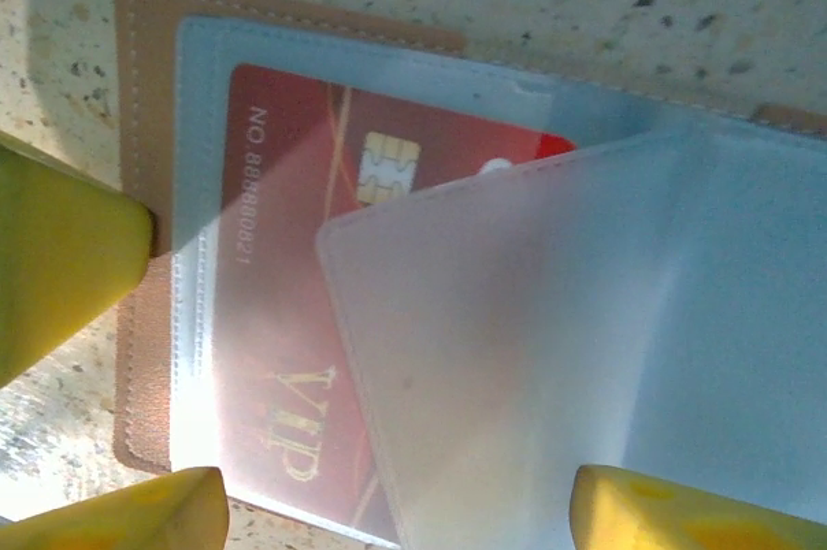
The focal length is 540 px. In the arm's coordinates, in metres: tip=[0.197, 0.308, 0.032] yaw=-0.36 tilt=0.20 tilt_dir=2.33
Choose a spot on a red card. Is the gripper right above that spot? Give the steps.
Red card: pixel (316, 149)
Going straight down, the gripper lands at: (410, 448)
Error right in the image ≈ -0.016 m
Error up in the image ≈ 0.056 m
Image right, in the arm's axes = (cos(yaw), sin(yaw)) = (cos(-0.36), sin(-0.36)) = (0.936, -0.352)
Image up, in the arm's axes = (-sin(yaw), cos(yaw)) = (0.352, 0.936)
Move = error right · image right + error up · image up = -0.016 · (0.936, -0.352) + 0.056 · (0.352, 0.936) = (0.005, 0.058) m
Target = tip + move = (0.197, 0.308) + (0.005, 0.058) = (0.202, 0.366) m
Length of the move = √(0.005² + 0.058²) = 0.058 m
Lined up (within 0.02 m)? 0.058 ≥ 0.02, so no
